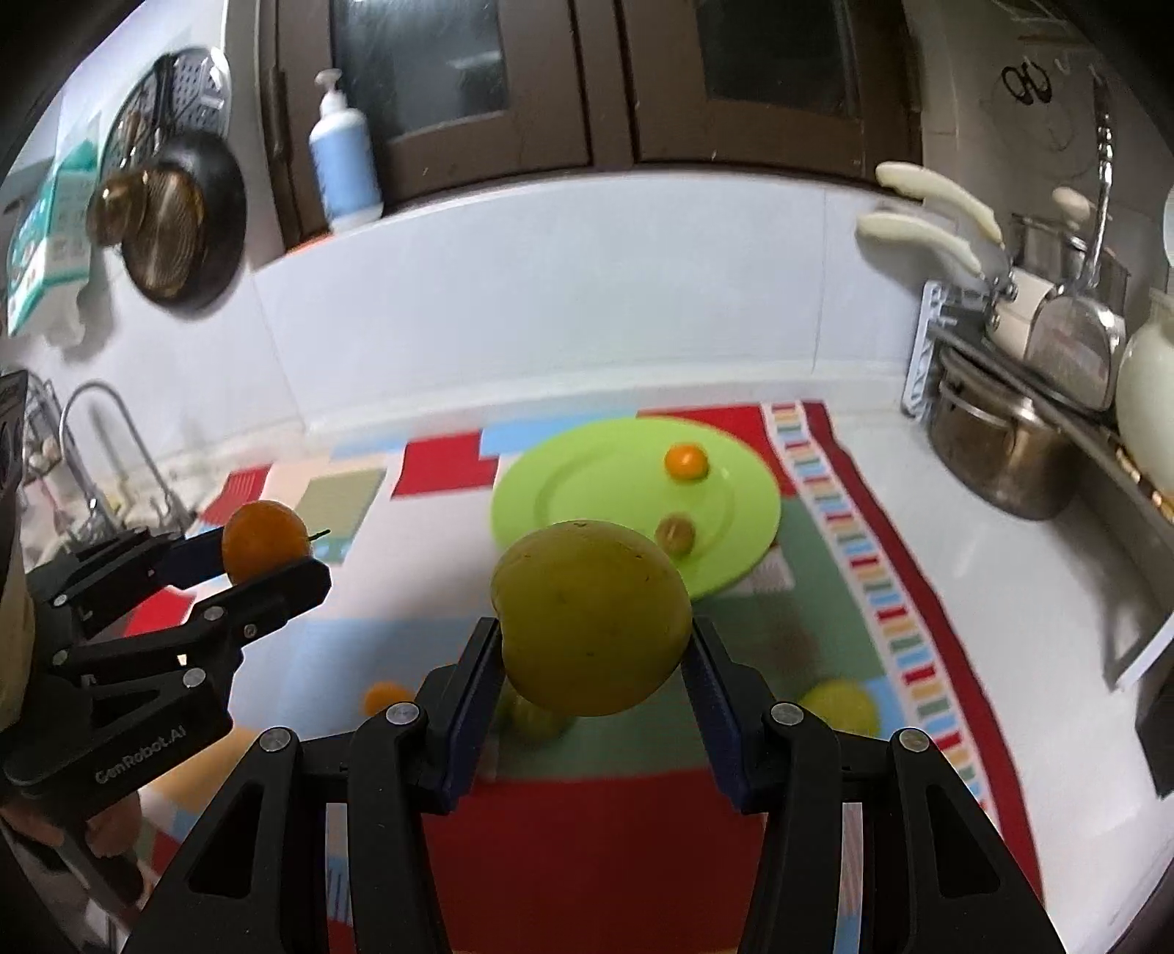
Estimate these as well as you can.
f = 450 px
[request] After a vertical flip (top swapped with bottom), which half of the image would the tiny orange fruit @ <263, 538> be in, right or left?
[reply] Left.
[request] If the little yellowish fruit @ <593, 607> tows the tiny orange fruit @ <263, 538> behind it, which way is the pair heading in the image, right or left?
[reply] Right.
